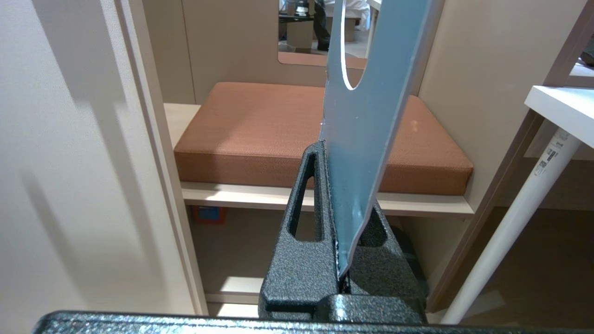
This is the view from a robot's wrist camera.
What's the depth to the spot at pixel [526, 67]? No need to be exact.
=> about 20 inches
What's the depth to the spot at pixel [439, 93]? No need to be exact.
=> about 33 inches
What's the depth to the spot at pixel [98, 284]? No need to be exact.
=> about 26 inches
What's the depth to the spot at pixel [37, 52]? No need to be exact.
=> about 15 inches
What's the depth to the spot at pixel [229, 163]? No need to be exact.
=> about 25 inches
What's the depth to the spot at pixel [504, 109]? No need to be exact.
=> about 22 inches
